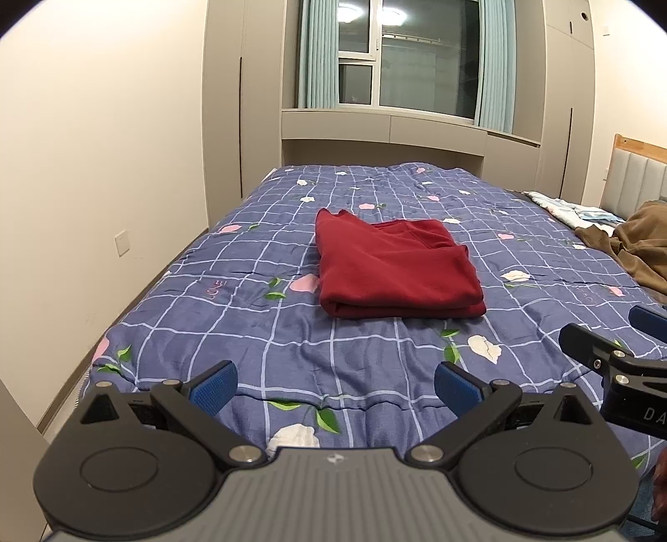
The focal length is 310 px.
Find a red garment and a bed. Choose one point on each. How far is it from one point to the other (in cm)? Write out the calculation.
Red garment: pixel (396, 267), depth: about 35.9 cm
Bed: pixel (250, 334), depth: about 30.2 cm
Offset in the image plane: about 17.2 cm
Depth offset = 35.9 - 30.2 = 5.7 cm
Straight-line distance = sqrt(offset in the image plane^2 + depth offset^2) = sqrt(17.2^2 + 5.7^2) = 18.1 cm
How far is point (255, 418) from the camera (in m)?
0.205
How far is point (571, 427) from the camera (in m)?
0.057
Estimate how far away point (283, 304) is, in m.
0.357
